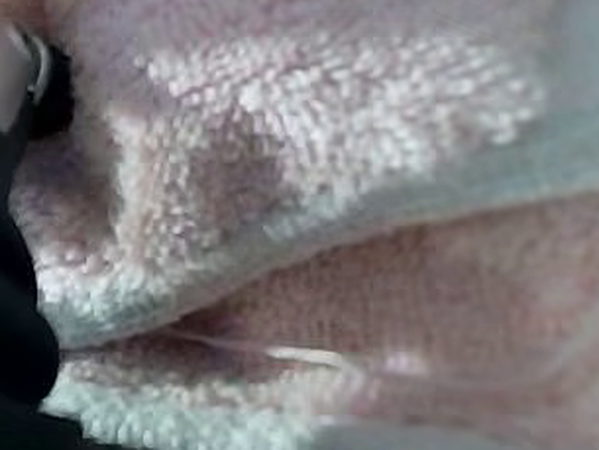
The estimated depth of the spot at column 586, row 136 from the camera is 126 millimeters.
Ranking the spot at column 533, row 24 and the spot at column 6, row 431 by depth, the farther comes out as the spot at column 533, row 24.
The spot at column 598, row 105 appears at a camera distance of 127 millimeters.
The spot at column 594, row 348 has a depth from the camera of 132 millimeters.
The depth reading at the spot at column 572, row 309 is 129 millimeters.
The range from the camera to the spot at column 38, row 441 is 61 millimeters.
